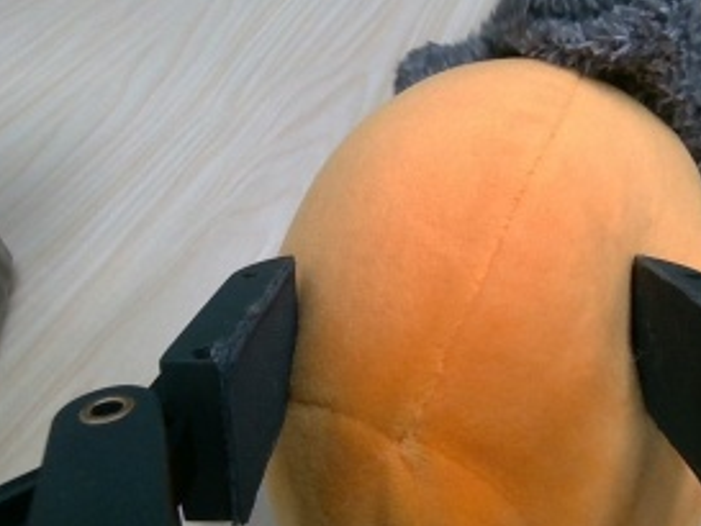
Find the distance between the grey fuzzy cloth at (689, 93) and the camera. Report lengths in inches. A rough figure will do. Leave out the unit.

5

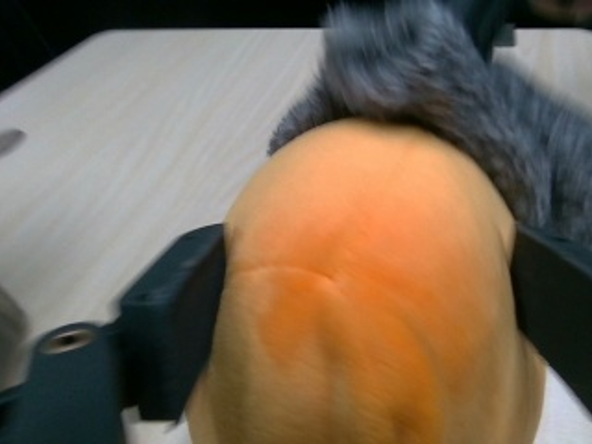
Find the distance between the spot at (380, 228) and the camera. Report lengths in inches. A rough figure will do. Leave out the unit.

3

